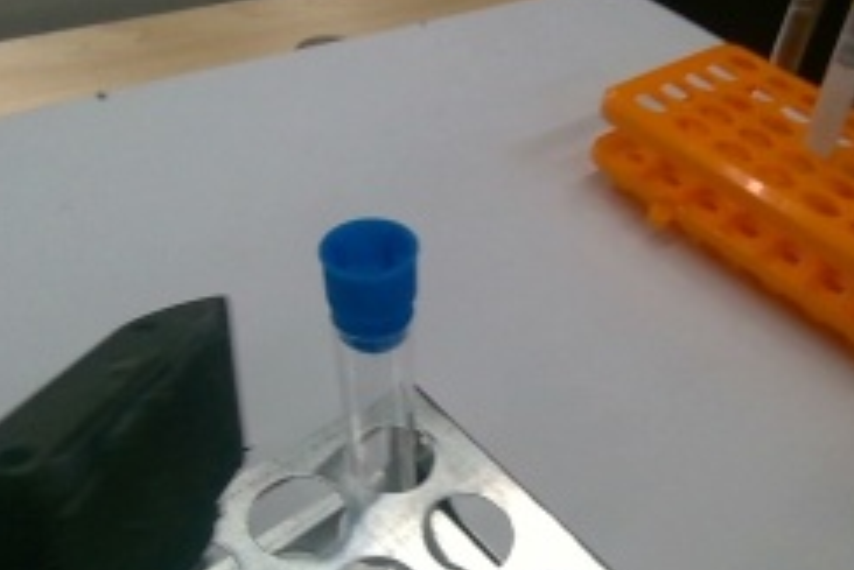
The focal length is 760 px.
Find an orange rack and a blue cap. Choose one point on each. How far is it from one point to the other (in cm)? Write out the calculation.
Orange rack: pixel (796, 218), depth ≈ 31.0 cm
Blue cap: pixel (369, 246), depth ≈ 12.9 cm
Difference across the image ≈ 14.6 cm
Depth difference = 31.0 - 12.9 = 18.1 cm
Straight-line distance = sqrt(difference across the image^2 + depth difference^2) = sqrt(14.6^2 + 18.1^2) = 23.3 cm
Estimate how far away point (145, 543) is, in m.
0.073
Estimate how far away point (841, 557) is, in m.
0.255
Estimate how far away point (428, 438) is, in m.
0.167
